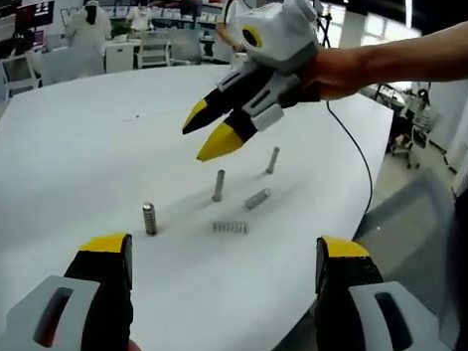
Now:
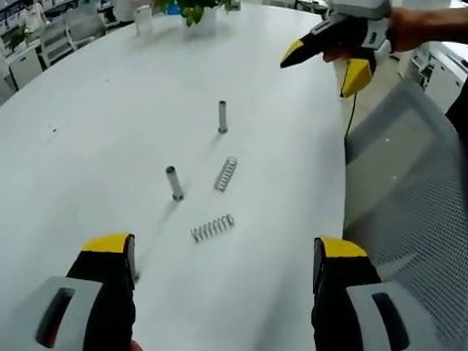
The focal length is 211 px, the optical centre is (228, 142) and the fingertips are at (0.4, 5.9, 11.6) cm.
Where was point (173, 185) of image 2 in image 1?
[217, 187]
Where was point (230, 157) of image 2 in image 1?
[266, 189]
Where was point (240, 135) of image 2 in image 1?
[283, 179]
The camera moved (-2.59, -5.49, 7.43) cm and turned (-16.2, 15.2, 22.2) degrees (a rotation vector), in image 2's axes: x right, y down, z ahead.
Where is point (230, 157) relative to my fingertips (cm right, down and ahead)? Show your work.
In image 1: (266, 189)
Lens distortion: small
Corrected for the turn = (266, 189) rotated by (16.2, -15.2, -22.2) degrees = (214, 123)
Shift in y = 123 - 157 = -34 px
Pixels from centre = 123 - 142 = -19 px
Depth = (focal length * move down - pixels from centre * move ahead) / shift = (211 * (-5.49) - (-19) * 7.43) / (-34) = (-1158.39 - (-141.17)) / (-34) = -1017.22 / (-34) = 29.9 cm
Right of the camera = (x - centre x) * depth / focal length = (230 - 228) * 29.9 / 211 = 0.3 cm
Down from the camera = (y - centre y) * depth / focal length = (157 - 142) * 29.9 / 211 = 2.1 cm
From the fingertips = (right, down, depth) - fingertips = (0.3, 2.1, 29.9) - (0.4, 5.9, 11.6) = (-0.1, -3.8, 18.3) cm
Between the fingers? no
